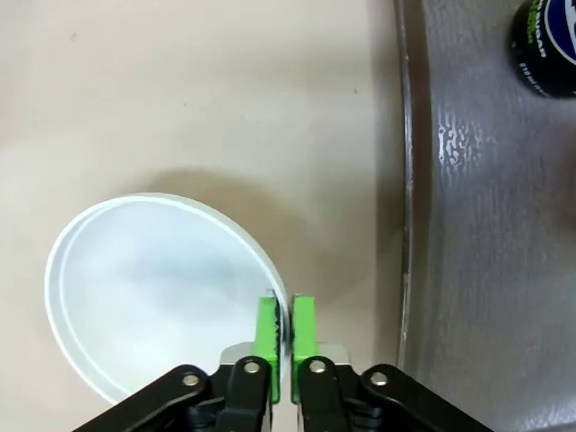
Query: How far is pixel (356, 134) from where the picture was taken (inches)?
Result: I'd say 6.8 in.
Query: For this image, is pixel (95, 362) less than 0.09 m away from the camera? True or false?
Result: False
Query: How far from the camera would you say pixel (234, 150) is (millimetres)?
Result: 179 mm.
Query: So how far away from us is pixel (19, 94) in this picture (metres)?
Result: Roughly 0.179 m.
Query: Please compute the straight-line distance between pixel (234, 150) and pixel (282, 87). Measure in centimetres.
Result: The distance is about 3.6 cm.
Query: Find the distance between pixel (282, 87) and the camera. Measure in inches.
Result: That's 6.7 in.
